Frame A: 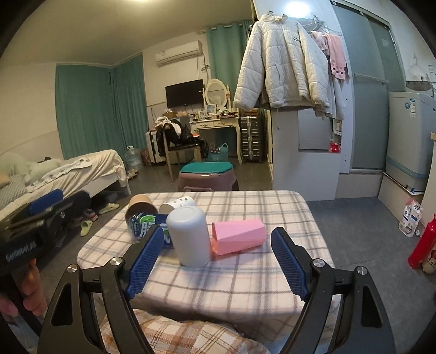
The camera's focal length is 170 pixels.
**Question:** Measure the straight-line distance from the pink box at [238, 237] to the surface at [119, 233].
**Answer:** Estimated: 32.7 centimeters.

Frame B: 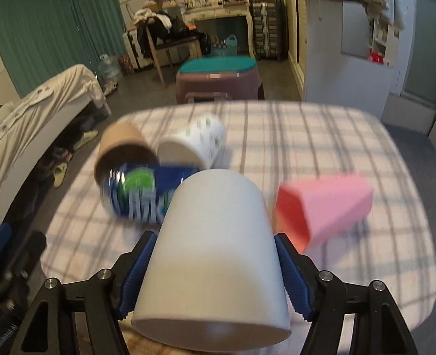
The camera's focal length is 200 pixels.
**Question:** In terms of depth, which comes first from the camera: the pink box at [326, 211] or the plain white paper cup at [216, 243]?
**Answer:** That would be the plain white paper cup.

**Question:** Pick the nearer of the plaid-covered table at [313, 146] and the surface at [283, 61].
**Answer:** The plaid-covered table at [313, 146] is closer to the camera.

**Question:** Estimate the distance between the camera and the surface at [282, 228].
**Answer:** Maybe 19.6 centimeters.

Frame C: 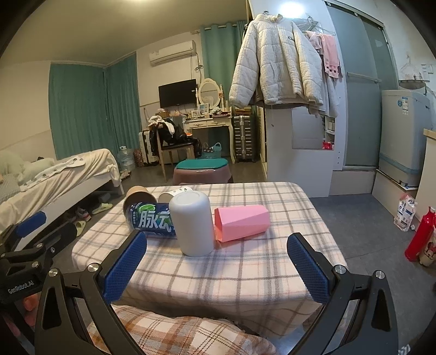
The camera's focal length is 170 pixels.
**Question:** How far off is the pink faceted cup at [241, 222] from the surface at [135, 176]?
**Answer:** Estimated: 252.7 centimeters.

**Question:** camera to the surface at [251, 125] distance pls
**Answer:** Close to 229.5 centimeters.

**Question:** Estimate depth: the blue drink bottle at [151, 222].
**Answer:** Somewhere near 30.9 centimeters.

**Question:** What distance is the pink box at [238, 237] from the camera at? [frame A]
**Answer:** It's 28.5 centimeters away.

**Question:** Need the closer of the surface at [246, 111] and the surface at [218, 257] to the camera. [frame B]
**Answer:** That's the surface at [218, 257].

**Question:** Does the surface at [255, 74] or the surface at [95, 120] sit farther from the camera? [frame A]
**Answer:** The surface at [95, 120].

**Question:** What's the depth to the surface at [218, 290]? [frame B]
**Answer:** Somewhere near 6.6 centimeters.

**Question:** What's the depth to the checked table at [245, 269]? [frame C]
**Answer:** About 23.9 centimeters from the camera.

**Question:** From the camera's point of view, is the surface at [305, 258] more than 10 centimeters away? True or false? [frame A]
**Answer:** false

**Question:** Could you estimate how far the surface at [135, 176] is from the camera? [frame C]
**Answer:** The depth is 241.6 centimeters.

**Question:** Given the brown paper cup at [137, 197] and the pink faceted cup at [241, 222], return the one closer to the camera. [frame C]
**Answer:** The pink faceted cup is closest.

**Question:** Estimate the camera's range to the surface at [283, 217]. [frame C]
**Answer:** That's 35.5 centimeters.

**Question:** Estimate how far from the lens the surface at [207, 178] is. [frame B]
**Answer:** 13.0 centimeters or so.

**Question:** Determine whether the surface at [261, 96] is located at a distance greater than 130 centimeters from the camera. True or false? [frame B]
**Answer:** false

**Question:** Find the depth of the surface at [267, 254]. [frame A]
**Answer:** Maybe 29.2 centimeters.

